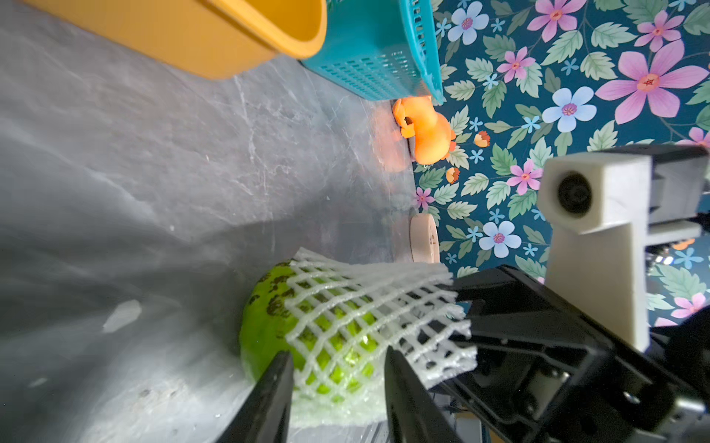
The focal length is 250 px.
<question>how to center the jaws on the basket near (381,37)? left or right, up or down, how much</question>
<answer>Right 1.1 inches; up 4.7 inches.</answer>
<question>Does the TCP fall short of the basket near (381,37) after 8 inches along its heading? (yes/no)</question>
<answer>No.</answer>
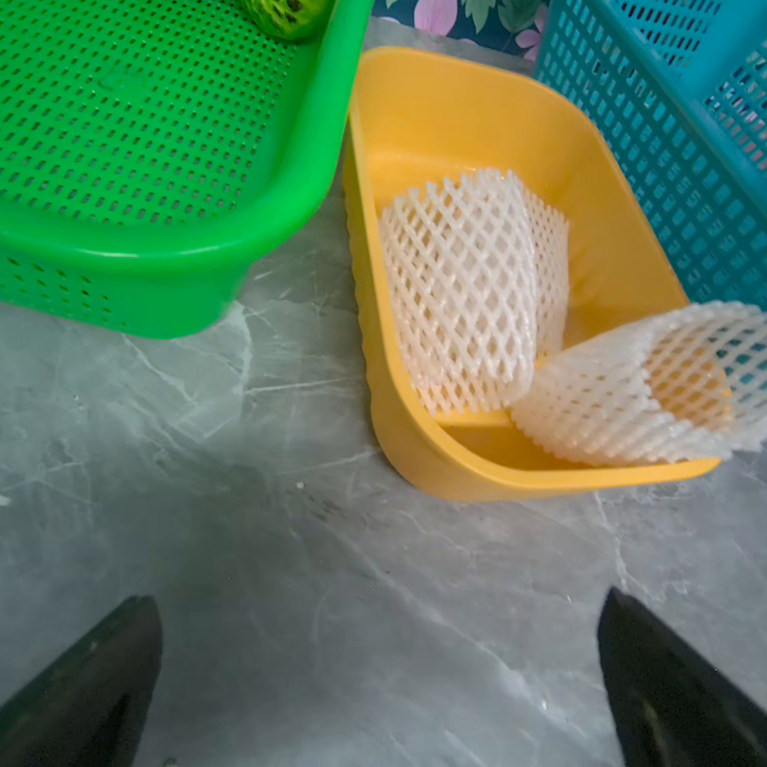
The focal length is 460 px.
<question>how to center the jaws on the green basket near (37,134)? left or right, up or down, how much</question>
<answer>Left 7.3 inches; up 3.1 inches.</answer>
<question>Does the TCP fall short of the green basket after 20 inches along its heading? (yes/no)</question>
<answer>No.</answer>
